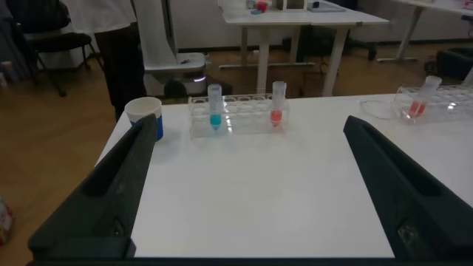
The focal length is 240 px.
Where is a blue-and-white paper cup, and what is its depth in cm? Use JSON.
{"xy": [143, 106], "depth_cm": 53.3}
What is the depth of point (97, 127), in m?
1.862
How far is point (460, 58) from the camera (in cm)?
248.9
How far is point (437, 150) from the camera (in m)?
0.542
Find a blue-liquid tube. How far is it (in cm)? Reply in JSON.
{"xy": [214, 89], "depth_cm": 52.3}
